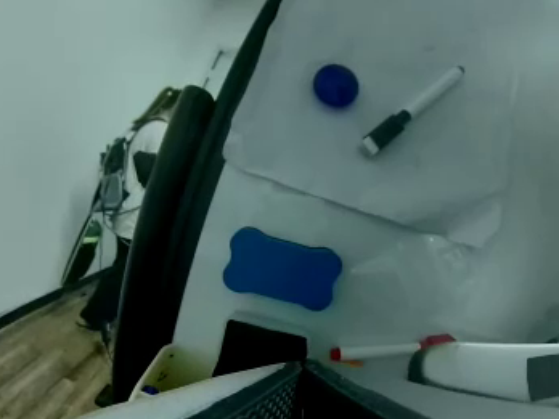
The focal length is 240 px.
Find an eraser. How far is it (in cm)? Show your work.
Position in the image: (285, 268)
Opposite edges: (229, 256), (335, 282)
Size in pixels = √((335 − 229)² + (282 − 256)²) = 109 px
Physical size ≈ 6.7 cm
Depth = focal length × physical size / size in pixels = 240 × 6.7 / 109 = 14.8 cm
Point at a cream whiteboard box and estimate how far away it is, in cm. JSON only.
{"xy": [156, 373], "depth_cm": 14.1}
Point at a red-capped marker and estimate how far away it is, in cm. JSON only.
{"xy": [391, 352], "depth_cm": 17.0}
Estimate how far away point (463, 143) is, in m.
0.154
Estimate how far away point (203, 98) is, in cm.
12.9
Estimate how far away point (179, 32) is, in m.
1.487
